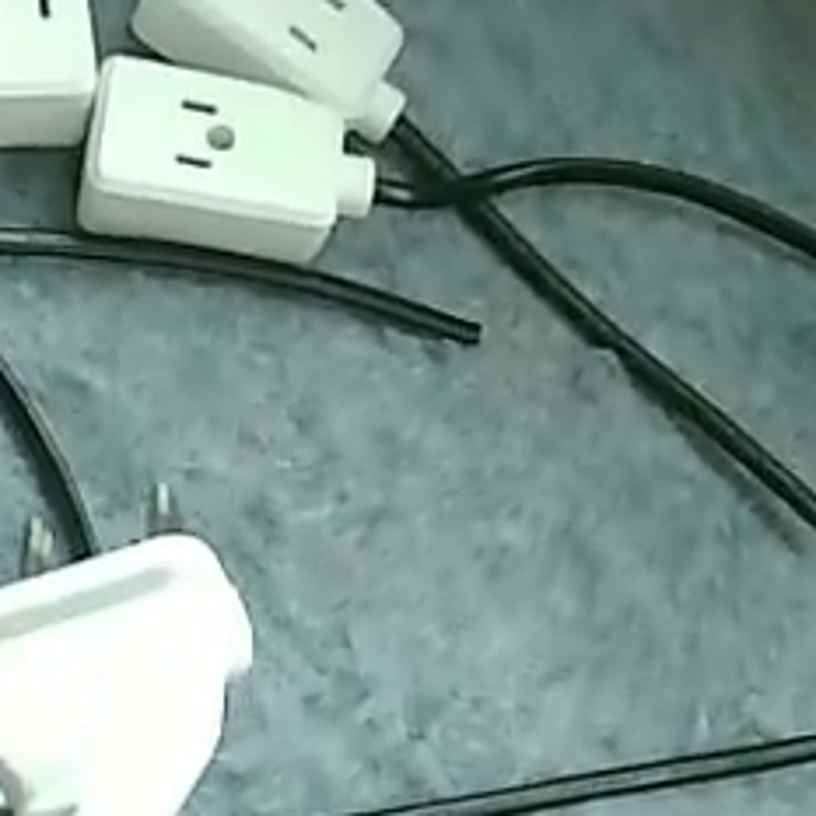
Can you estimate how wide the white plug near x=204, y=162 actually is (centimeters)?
3.2 centimeters
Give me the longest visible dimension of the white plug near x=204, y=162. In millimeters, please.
57 millimeters
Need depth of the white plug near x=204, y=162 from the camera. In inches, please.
11.8 inches
